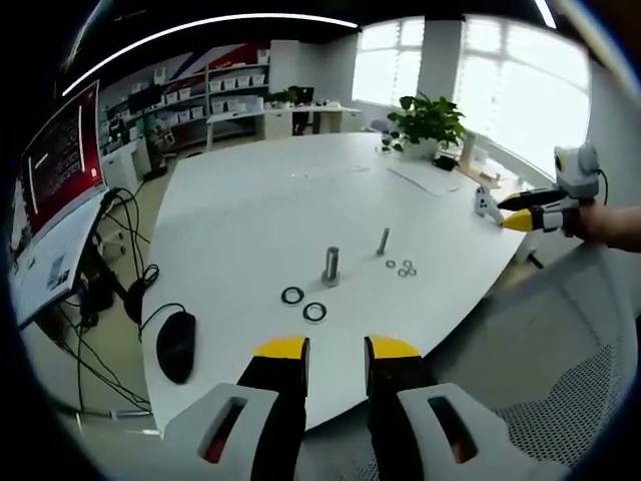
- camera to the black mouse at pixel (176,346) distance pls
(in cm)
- 20.2 cm.
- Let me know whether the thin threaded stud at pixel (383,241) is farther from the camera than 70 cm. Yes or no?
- No.
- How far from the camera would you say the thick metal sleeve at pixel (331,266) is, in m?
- 0.313 m.
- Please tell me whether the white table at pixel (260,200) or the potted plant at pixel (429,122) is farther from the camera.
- The potted plant.
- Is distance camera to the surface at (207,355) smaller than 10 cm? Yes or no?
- No.
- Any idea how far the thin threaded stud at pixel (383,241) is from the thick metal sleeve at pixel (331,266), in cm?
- 12.2 cm.
